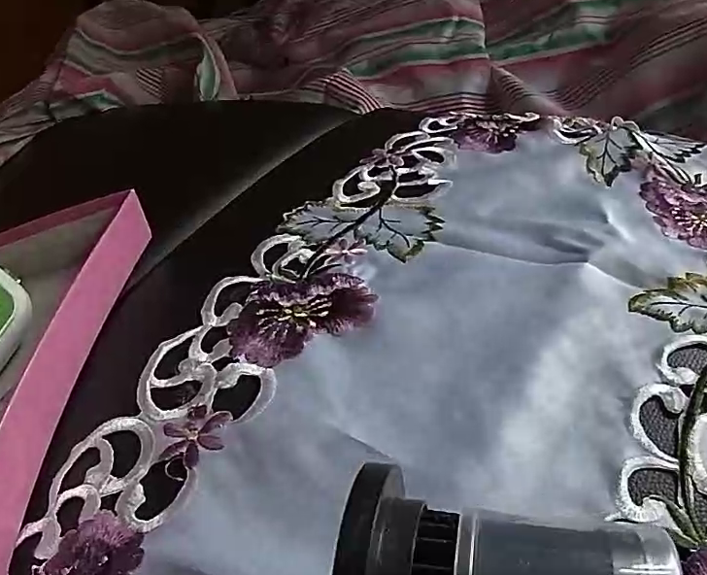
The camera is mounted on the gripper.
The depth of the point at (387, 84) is 56.2 centimeters.
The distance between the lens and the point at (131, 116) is 57.4 centimeters.
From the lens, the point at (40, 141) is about 61.5 centimeters away.
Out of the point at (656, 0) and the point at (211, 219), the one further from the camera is the point at (656, 0).
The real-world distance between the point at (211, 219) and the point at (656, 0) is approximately 48.9 centimeters.
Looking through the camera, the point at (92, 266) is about 25.5 centimeters away.
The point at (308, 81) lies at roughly 56.7 centimeters from the camera.
